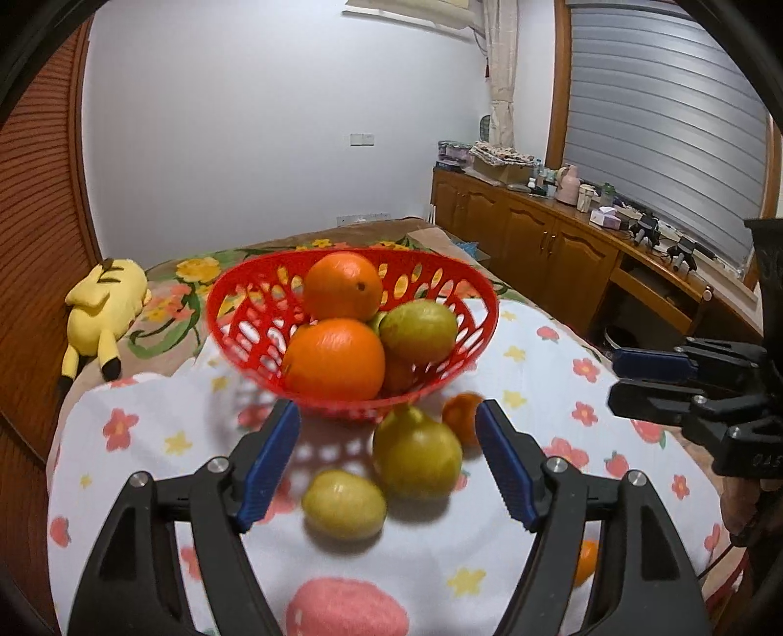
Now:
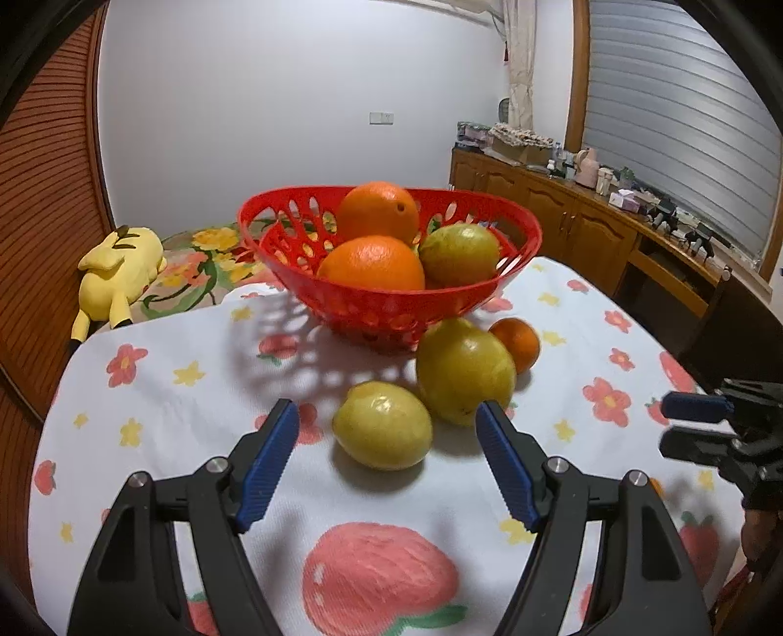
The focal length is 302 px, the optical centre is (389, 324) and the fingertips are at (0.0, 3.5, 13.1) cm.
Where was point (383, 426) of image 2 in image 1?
[340, 513]
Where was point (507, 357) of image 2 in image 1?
[454, 445]
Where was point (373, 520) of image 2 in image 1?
[340, 575]
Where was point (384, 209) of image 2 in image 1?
[346, 289]
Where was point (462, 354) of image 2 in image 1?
[410, 448]
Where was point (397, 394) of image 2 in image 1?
[353, 482]
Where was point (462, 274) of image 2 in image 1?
[421, 353]
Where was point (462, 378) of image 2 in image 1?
[409, 472]
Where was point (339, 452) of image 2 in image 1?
[309, 524]
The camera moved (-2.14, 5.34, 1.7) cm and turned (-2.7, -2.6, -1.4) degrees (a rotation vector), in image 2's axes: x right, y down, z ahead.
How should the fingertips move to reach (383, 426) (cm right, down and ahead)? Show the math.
Match in image 1: (340, 513)
Lens distortion: too large to triangulate
Depth ≈ 14.1 cm
Right of the camera ≈ -0.3 cm
Down from the camera ≈ 5.0 cm
From the fingertips = (right, down, depth) - fingertips = (-0.3, 5.0, 14.1) - (0.0, 3.5, 13.1) = (-0.3, 1.5, 1.0) cm
Would the fingertips close on that exact spot? maybe
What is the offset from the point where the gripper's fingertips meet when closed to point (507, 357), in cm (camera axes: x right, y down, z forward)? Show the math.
Match in image 1: (454, 445)
Lens distortion: too large to triangulate
Depth ≈ 16.9 cm
Right of the camera ≈ 7.1 cm
Down from the camera ≈ 2.0 cm
From the fingertips = (right, down, depth) - fingertips = (7.1, 2.0, 16.9) - (0.0, 3.5, 13.1) = (7.1, -1.5, 3.8) cm
Would the fingertips close on that exact spot? no
